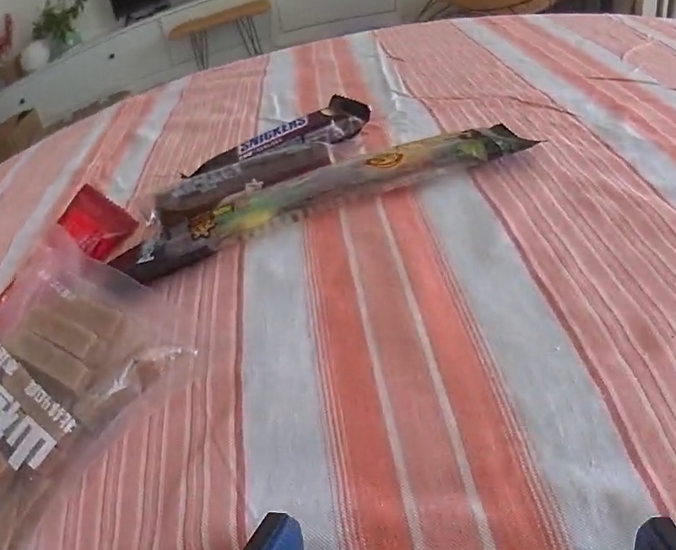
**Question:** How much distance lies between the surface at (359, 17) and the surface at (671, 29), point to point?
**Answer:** about 2304 mm

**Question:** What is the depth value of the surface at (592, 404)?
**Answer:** about 134 mm

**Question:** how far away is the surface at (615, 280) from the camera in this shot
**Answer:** about 171 mm

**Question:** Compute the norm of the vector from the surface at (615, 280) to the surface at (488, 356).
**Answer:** about 61 mm

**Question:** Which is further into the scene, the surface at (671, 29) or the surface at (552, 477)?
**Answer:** the surface at (671, 29)

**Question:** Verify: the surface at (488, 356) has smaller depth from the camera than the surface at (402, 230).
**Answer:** yes

